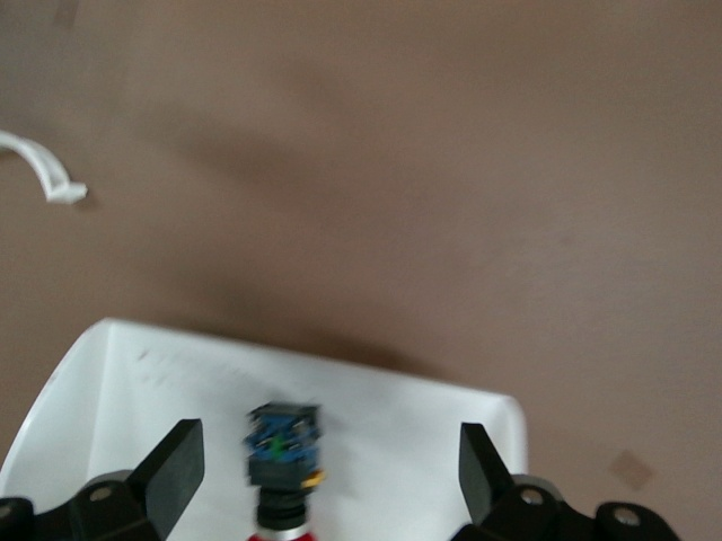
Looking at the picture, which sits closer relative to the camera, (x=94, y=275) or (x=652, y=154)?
(x=652, y=154)

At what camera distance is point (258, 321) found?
415 millimetres

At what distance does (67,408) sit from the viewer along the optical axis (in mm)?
256

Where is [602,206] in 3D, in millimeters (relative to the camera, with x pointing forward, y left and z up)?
(369, -203, 56)

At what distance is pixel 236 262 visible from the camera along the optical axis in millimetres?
419

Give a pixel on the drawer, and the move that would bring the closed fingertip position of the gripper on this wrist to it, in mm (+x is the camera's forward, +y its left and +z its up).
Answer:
(147,395), offset (114, 128, -19)

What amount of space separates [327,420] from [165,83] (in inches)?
14.58

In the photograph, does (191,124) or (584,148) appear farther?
(191,124)

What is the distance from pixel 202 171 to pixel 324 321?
0.189 metres

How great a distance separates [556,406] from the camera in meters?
0.373

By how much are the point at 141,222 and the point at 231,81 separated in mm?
165

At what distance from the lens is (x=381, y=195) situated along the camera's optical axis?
0.398 m

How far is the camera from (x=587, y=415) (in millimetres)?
369

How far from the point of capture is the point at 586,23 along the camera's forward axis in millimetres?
372

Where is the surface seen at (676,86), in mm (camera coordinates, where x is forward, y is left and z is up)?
(360, -260, 155)

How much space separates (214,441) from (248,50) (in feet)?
1.158

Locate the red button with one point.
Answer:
(302,538)

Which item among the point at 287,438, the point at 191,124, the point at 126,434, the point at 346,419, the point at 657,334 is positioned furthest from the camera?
the point at 191,124

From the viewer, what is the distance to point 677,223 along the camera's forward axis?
1.179 ft
